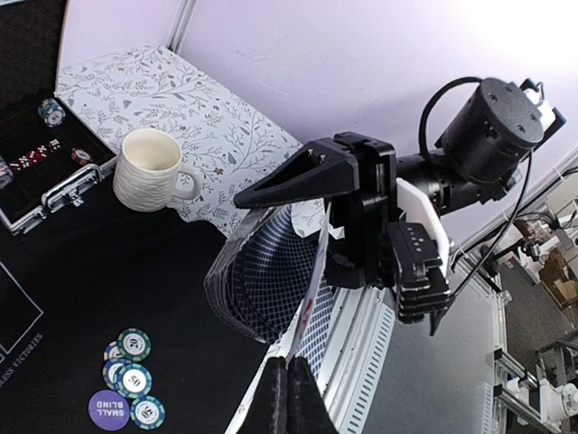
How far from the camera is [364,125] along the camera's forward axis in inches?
28.64

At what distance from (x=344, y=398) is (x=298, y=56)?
729 millimetres

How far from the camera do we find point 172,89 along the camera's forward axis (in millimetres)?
641

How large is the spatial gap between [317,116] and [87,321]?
680mm

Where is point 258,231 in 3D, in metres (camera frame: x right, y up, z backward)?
(-0.015, -0.011, -0.170)

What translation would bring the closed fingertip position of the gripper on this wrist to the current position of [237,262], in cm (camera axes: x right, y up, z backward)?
(-2.5, 2.7, -5.7)

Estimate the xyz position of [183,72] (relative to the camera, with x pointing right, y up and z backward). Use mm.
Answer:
(-263, 359, -706)

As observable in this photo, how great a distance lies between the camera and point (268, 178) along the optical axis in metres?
0.207

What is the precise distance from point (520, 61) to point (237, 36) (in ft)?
2.301

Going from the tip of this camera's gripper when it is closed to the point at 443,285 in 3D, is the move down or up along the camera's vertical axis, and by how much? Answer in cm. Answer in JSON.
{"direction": "up", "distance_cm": 1.9}

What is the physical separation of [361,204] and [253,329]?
3.89 inches

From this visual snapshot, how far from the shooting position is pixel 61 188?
33.1 cm

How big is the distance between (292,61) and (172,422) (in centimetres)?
76.8

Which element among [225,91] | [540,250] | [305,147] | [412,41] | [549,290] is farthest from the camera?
[549,290]

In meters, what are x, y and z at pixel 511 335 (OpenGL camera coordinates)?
(1.966, -1.072, -2.042)

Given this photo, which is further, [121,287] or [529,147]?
[121,287]

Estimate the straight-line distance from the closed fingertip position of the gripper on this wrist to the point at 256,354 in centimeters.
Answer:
31.7

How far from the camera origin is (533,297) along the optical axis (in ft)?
9.094

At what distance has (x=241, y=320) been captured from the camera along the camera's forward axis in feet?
0.497

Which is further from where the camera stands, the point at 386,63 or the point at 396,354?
the point at 386,63

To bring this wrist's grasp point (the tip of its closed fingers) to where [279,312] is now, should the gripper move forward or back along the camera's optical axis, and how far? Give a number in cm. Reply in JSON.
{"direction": "forward", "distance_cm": 7.2}

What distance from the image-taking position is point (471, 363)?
56.2 cm

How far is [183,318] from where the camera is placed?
14.15 inches

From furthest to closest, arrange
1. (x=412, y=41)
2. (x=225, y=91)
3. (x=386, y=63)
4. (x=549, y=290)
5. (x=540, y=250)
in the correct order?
1. (x=549, y=290)
2. (x=540, y=250)
3. (x=225, y=91)
4. (x=386, y=63)
5. (x=412, y=41)

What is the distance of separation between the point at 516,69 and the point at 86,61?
3.222 feet

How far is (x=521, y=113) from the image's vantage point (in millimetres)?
159

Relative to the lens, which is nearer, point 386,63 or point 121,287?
point 121,287
